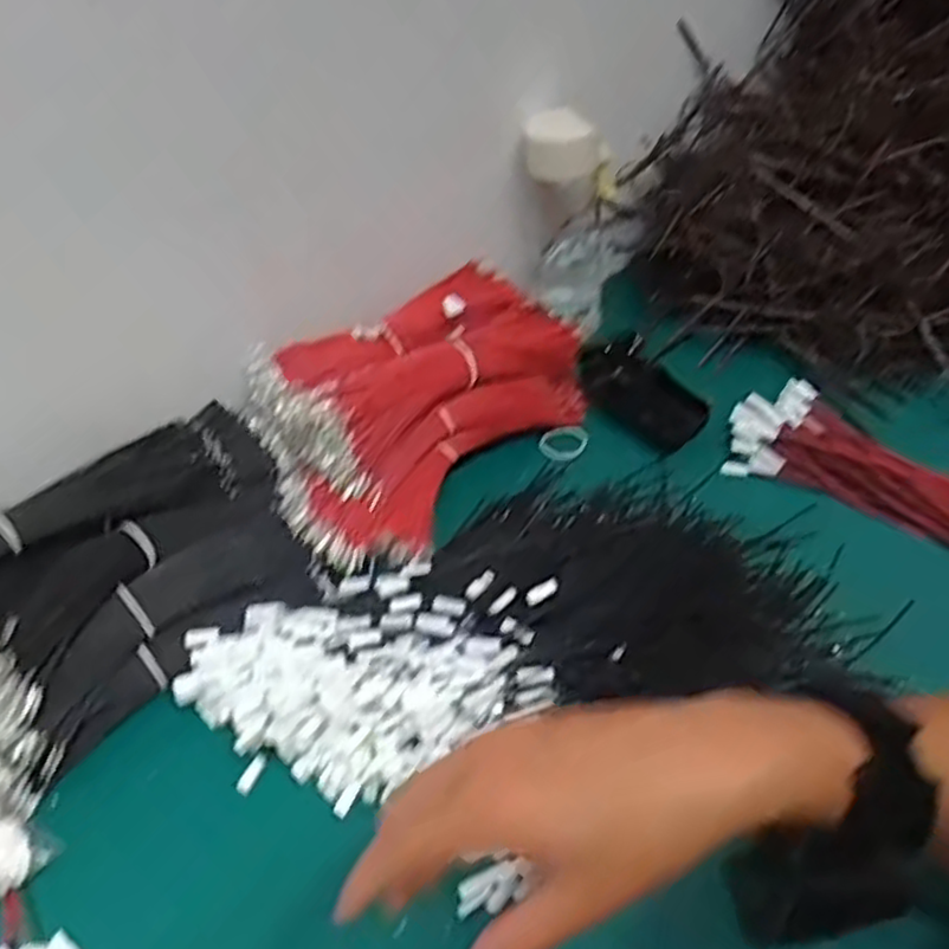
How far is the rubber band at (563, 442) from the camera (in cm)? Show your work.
Opposite edges: (538, 444), (587, 444)
Physical size ≈ 3.9 cm
Apparent size = 587 − 538 = 49 px
Focal length ≈ 830 px
Distance from the camera = focal length × physical size ÷ apparent size = 830 × 3.9 ÷ 49 = 66.1 cm
